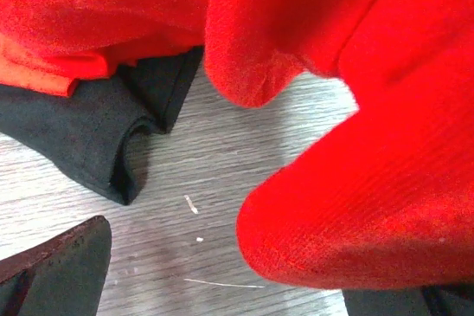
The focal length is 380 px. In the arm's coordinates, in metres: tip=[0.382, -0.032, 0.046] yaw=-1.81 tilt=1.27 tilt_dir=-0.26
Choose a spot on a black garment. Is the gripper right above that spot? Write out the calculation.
Black garment: pixel (79, 127)
Spot straight below the gripper: (218, 245)
Error right in the image ~ -0.065 m
Error up in the image ~ 0.046 m
Image right, in the arm's axes = (cos(yaw), sin(yaw)) = (cos(-1.81), sin(-1.81)) = (-0.237, -0.972)
Image up, in the arm's axes = (-sin(yaw), cos(yaw)) = (0.972, -0.237)
Move = error right * image right + error up * image up = -0.065 * (-0.237, -0.972) + 0.046 * (0.972, -0.237) = (0.060, 0.052) m
Target = tip + move = (0.382, -0.032) + (0.060, 0.052) = (0.442, 0.020) m
Length of the move = sqrt(0.060**2 + 0.052**2) = 0.079 m
Lined up (within 0.02 m)? 0.079 >= 0.02, so no
